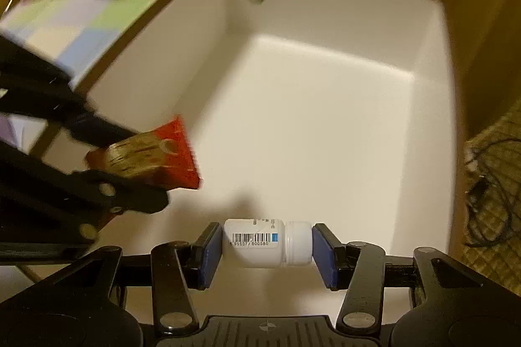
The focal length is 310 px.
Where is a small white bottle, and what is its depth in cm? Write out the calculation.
Location: (252, 242)
Edges: (267, 219), (267, 267)
Size in the image = 267 − 219 = 48 px
Real size ≈ 2.3 cm
Depth = focal length × real size ÷ size in the image = 310 × 2.3 ÷ 48 = 14.9 cm
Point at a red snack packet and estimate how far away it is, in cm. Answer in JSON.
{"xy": [157, 157], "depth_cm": 16.4}
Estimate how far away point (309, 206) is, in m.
0.26
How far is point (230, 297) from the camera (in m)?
0.23
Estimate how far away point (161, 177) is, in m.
0.16
